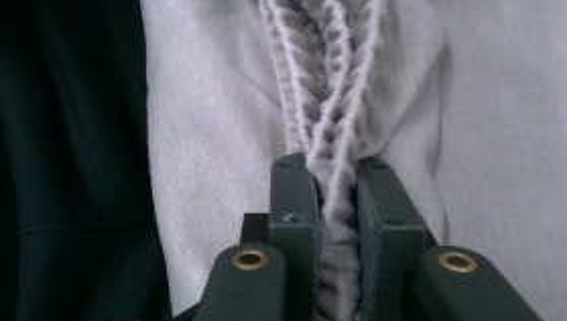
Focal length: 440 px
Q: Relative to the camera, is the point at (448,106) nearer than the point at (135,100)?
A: Yes.
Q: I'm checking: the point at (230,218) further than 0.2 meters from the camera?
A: No.
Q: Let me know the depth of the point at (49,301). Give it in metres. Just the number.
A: 0.195
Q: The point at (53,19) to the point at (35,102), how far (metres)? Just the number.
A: 0.045
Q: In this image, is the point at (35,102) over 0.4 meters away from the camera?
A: No.
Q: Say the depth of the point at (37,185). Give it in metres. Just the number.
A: 0.206
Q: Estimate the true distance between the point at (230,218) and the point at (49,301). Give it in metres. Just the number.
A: 0.143
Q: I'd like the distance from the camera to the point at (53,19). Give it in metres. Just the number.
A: 0.225
